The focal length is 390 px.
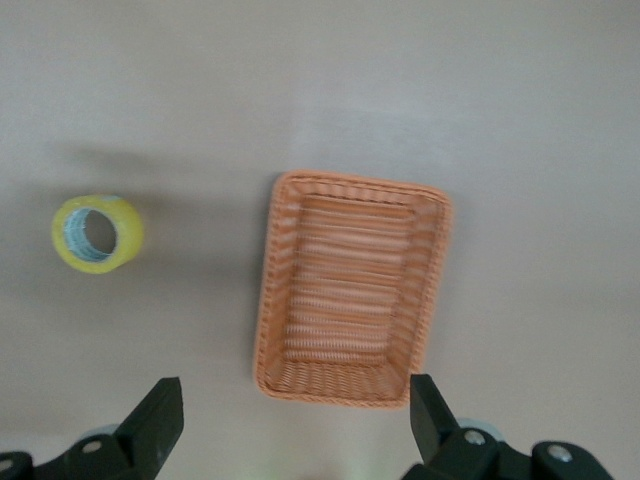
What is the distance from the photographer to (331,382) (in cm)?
61.3

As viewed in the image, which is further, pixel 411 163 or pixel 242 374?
pixel 242 374

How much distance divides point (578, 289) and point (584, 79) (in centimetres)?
31.9

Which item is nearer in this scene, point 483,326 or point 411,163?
point 411,163

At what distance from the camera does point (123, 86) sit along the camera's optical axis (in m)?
0.54

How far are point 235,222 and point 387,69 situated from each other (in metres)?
0.31

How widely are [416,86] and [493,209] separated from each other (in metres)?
0.22

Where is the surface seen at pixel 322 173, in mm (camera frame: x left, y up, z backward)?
(0, 93, -527)

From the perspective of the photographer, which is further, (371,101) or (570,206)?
(570,206)

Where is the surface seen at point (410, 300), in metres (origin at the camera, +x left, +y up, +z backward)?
(-0.133, -0.089, -0.585)

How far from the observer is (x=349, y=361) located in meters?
0.64

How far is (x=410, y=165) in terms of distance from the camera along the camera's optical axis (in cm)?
57.2

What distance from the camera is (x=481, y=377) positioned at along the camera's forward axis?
64.3 centimetres

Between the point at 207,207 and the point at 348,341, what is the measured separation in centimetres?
30.6

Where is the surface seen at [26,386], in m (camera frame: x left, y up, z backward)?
(0.485, -0.238, -0.628)

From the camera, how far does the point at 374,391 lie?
60.6 cm

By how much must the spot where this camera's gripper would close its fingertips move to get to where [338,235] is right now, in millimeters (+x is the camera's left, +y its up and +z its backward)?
(-35, 69, -425)

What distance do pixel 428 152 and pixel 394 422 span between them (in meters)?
0.45

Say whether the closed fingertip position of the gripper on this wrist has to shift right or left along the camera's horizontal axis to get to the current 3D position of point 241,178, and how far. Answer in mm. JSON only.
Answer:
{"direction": "left", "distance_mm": 109}

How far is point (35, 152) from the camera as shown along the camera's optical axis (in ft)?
1.83

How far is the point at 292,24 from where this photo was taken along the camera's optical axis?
530 mm

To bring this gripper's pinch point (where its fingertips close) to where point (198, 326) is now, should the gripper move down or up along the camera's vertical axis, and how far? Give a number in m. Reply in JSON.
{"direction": "down", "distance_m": 0.076}

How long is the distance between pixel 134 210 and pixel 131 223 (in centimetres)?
3.1

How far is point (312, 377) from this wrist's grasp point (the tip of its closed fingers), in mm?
480

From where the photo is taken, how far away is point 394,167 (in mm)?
572
